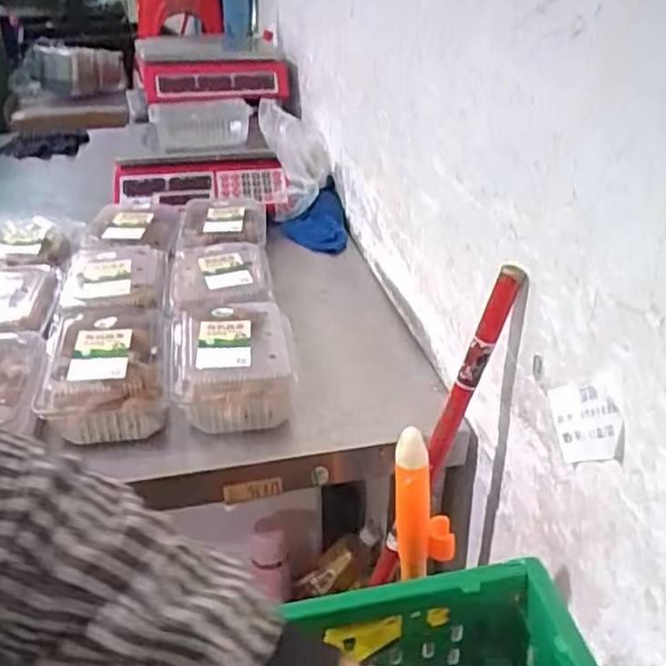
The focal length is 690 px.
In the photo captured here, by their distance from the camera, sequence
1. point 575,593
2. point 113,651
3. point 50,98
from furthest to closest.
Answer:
point 50,98 > point 575,593 > point 113,651

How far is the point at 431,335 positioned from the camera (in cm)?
85.0

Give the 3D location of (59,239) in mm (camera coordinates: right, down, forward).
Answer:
(-409, -139, 1035)

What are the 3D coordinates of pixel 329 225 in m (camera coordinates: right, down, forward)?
(-0.006, -0.176, 1.135)

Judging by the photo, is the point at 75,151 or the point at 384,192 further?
the point at 75,151

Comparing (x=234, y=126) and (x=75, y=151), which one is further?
(x=75, y=151)

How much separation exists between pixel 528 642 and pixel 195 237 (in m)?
0.732

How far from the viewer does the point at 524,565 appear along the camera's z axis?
1.417 feet

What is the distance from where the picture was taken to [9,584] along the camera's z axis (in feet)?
0.956

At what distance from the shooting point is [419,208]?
835 millimetres

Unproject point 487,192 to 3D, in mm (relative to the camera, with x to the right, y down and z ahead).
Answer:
(146, -133, 657)

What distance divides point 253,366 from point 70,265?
0.389m

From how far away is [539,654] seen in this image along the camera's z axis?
441 mm

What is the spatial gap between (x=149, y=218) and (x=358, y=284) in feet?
1.083

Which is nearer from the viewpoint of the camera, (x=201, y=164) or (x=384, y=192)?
(x=384, y=192)

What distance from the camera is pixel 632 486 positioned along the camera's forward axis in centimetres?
48.5

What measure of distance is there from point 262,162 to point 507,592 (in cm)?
89.0

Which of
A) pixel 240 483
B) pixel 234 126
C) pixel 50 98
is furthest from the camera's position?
pixel 50 98

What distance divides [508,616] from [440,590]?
0.176ft

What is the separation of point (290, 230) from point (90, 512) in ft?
2.917

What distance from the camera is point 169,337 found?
0.785 metres

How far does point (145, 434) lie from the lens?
0.705 m

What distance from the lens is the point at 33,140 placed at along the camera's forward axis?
1.696m
